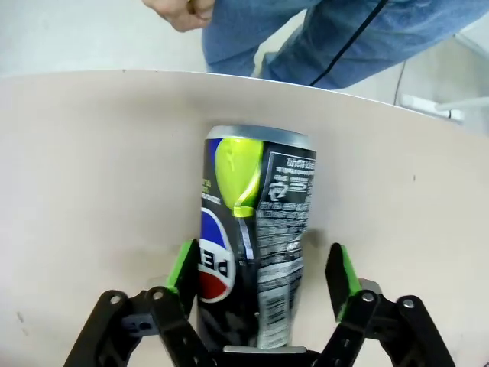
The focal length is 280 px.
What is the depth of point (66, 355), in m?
0.145
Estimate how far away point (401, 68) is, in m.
1.057
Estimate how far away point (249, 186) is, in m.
0.101
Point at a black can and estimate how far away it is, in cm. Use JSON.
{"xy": [258, 167], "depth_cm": 10.0}
